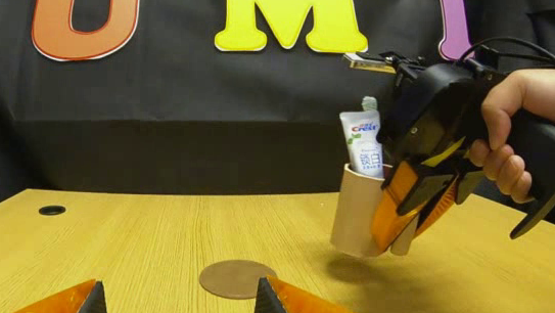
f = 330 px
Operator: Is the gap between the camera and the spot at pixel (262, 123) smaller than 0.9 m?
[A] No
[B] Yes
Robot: [B]
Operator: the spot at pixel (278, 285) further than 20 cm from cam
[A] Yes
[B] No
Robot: [B]
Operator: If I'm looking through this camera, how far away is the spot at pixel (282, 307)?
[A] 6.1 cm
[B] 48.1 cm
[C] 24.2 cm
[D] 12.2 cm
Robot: [D]
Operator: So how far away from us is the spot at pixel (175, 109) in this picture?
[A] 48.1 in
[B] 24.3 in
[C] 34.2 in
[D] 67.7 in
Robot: [B]
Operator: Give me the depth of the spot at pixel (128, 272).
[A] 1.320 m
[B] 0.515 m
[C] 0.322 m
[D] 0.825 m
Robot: [C]
